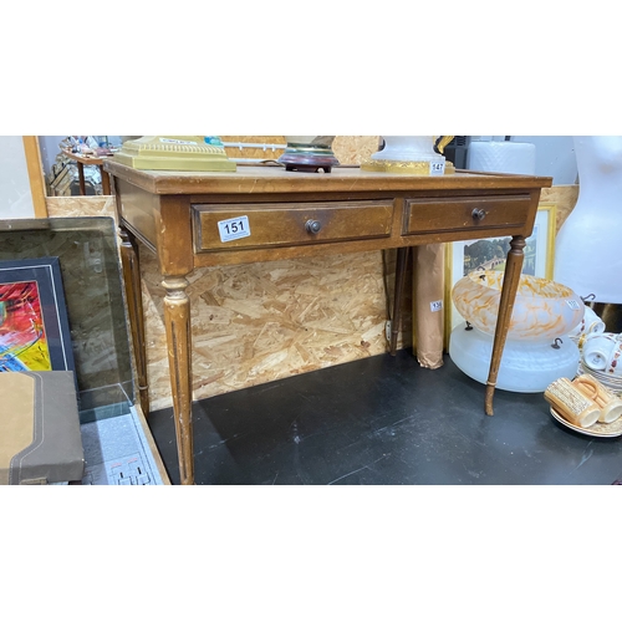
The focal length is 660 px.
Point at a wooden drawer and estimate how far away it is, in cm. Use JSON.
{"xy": [287, 223], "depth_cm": 132.3}
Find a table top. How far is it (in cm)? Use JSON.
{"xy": [314, 179], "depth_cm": 131.6}
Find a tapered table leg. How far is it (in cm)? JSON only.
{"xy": [179, 370], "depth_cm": 132.3}
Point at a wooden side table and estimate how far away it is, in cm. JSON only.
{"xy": [295, 233], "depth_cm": 133.9}
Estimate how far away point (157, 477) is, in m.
1.581
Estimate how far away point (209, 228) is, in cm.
124.0
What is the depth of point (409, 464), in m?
1.689
